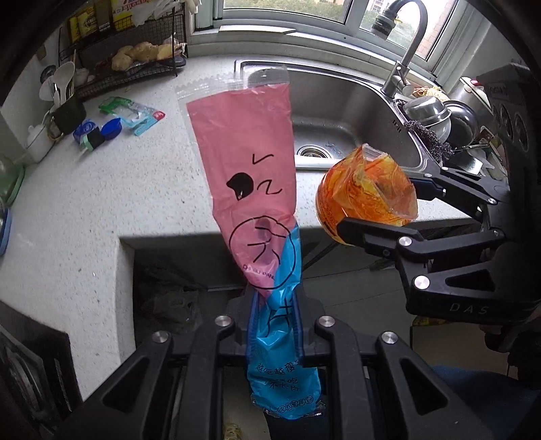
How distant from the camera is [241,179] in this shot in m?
0.099

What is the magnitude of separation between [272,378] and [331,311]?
98.3 cm

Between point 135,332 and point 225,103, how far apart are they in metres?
0.610

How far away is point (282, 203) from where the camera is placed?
0.337ft

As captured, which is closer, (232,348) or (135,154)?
(232,348)

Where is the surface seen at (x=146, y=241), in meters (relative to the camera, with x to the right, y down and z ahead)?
(-0.156, 0.019, 0.223)

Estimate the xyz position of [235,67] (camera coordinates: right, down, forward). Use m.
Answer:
(-0.089, -0.383, 0.382)

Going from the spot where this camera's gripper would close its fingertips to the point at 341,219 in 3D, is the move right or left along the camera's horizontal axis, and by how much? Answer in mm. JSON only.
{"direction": "right", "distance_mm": 42}

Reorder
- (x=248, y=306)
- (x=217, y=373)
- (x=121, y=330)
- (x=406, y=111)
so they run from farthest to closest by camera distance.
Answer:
(x=406, y=111)
(x=121, y=330)
(x=248, y=306)
(x=217, y=373)

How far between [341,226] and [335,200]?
0.053 ft

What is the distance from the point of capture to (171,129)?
10.99 inches

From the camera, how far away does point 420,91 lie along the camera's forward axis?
47.5 centimetres

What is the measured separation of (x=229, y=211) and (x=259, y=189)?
0.061ft

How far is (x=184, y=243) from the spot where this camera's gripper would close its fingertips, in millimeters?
152

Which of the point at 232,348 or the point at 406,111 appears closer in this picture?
the point at 232,348

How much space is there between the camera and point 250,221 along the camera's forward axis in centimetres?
10.2

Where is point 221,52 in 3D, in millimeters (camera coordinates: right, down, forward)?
(-145, -493, 417)

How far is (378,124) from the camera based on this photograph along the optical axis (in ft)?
1.611

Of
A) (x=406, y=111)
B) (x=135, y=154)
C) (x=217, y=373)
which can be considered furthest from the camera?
(x=406, y=111)

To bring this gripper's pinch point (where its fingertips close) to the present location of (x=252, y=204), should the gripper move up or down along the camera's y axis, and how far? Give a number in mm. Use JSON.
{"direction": "up", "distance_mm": 46}

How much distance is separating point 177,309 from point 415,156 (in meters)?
0.834

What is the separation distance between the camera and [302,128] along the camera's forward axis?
579mm

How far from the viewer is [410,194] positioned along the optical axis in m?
0.111

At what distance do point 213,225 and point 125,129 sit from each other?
266 mm

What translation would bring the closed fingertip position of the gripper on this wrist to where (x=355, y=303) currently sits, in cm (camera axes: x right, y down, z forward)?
(44.8, 37.7, 87.1)

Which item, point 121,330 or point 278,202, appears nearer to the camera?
point 278,202

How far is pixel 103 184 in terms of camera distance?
22.6 centimetres
